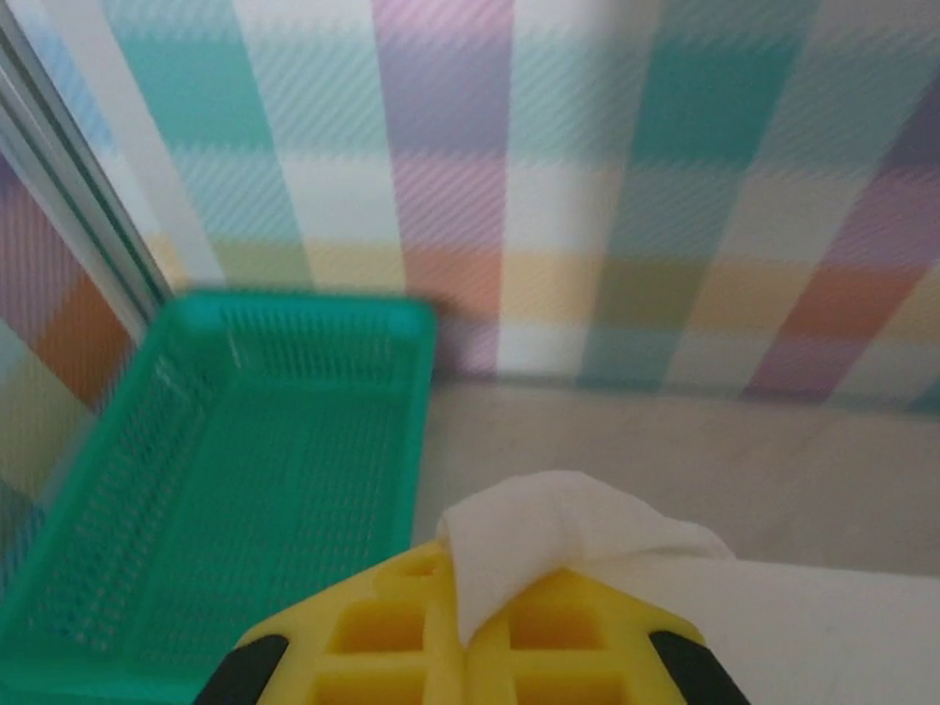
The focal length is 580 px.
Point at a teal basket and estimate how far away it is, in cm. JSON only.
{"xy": [243, 478], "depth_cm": 53.7}
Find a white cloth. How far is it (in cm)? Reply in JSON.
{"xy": [533, 525], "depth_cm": 8.5}
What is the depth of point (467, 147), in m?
0.425
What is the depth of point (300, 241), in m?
0.509
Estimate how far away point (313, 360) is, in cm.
59.1
